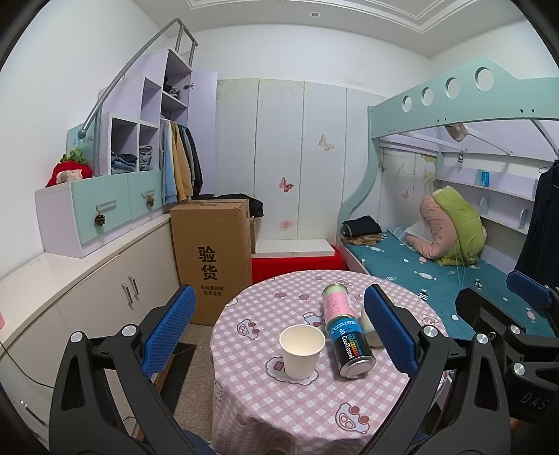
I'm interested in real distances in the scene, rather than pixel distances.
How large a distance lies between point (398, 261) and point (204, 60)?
93.27 inches

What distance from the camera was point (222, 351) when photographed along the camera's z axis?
1.195 feet

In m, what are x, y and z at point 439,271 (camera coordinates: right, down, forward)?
(1.117, 0.319, 1.175)

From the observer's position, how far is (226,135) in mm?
1680

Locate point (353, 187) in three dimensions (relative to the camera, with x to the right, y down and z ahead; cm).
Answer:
(67.2, -35.6, 187.5)

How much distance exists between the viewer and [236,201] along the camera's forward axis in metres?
1.33

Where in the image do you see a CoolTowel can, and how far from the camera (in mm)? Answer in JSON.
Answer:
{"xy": [344, 331], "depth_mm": 346}

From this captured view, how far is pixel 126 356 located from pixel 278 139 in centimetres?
184.6

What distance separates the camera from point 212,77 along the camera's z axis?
4.759 ft

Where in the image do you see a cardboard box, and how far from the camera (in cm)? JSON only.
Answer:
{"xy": [213, 259], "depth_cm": 120.4}

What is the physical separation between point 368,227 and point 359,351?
155.6 centimetres

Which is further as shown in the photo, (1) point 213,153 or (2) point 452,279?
(1) point 213,153

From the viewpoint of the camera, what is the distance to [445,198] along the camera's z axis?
4.444 ft

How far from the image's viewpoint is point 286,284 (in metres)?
0.63

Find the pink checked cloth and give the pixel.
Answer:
(273,413)

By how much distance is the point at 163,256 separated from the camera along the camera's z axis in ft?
3.51

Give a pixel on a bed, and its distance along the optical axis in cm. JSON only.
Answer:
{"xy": [437, 277], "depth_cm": 110.7}

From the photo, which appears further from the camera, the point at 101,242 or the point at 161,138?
the point at 161,138

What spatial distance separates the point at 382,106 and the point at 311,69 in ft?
2.40

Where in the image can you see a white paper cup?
[301, 351]

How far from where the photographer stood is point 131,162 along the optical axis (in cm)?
88.4

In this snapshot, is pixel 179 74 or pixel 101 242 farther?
pixel 179 74
